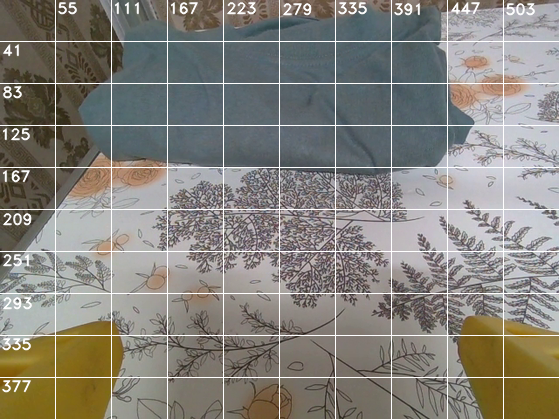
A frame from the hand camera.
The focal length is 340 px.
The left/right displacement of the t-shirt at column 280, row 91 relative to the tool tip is 0.4 cm left.
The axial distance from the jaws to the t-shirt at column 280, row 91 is 16.7 cm.
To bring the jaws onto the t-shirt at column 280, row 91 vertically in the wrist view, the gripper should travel 4.4 cm up.
